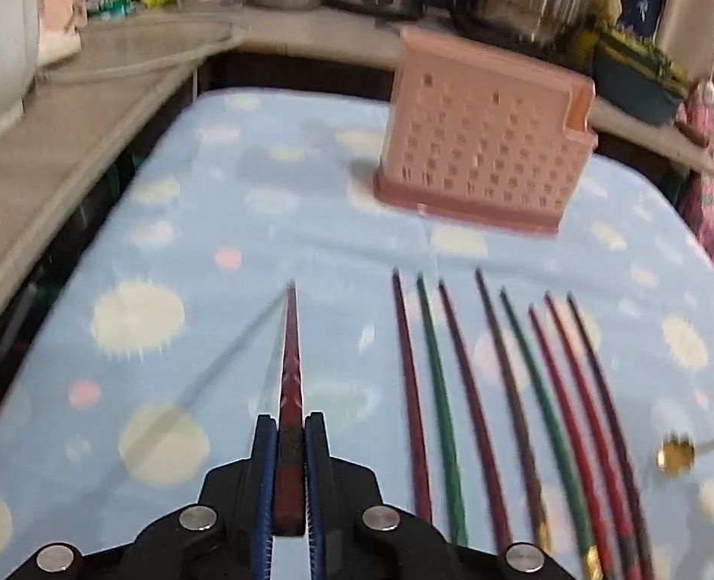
Report the depth value at the blue spotted tablecloth located at column 213, row 177. Measure in cm. Answer: 39.6 cm
The gold spoon located at column 674, row 457 closer than 17 cm to the lens? Write 1 for yes and 0 for no. Answer: 0
Which is further into the scene, pixel column 341, row 16 or the pink perforated utensil holder located at column 485, row 156? Answer: pixel column 341, row 16
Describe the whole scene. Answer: A table covered with a light blue cloth with pale yellow, white and pink spots has a row of red, green and brown chopsticks on it, with a pink perforated holder behind them and part of a gold-coloured utensil at the right. In the foreground, a black gripper holds a dark red chopstick. Counters with various kitchen items run along the left and back.
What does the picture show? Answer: A black gripper holds a dark red chopstick over a table with a light blue spotted cloth, where more chopsticks lie in a row near a pink perforated holder.
